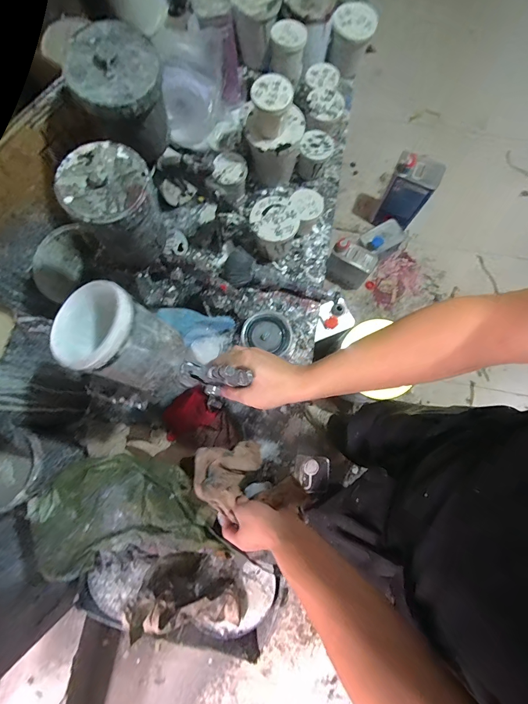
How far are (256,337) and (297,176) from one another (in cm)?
37.7

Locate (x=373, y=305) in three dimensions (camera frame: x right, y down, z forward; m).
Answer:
(0.448, -0.189, 1.368)

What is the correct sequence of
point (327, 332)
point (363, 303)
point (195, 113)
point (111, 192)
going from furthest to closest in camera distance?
point (363, 303)
point (327, 332)
point (195, 113)
point (111, 192)

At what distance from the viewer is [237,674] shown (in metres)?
1.182

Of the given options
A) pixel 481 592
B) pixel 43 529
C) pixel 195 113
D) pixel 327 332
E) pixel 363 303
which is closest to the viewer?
pixel 481 592

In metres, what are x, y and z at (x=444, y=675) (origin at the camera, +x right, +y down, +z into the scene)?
(0.157, 0.281, 0.291)

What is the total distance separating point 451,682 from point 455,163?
1.639m

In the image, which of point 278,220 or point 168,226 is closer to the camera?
point 278,220

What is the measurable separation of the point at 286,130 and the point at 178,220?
283 mm

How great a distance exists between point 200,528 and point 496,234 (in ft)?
5.018

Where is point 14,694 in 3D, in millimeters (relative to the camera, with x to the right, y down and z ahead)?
(-766, 1053, 1028)

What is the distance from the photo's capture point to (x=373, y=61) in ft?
4.562

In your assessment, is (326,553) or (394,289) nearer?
(326,553)

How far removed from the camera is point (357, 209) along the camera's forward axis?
139.0 centimetres

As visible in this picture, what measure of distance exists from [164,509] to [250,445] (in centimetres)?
18.5

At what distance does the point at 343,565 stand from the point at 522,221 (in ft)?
5.121

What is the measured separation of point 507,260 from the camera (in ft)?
4.392

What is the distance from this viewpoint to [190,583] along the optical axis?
90.0cm

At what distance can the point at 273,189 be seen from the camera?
28.95 inches

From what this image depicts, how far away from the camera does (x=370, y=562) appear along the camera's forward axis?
528mm

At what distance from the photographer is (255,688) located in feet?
3.837

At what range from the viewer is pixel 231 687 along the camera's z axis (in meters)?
1.173

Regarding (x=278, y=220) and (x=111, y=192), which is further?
(x=278, y=220)
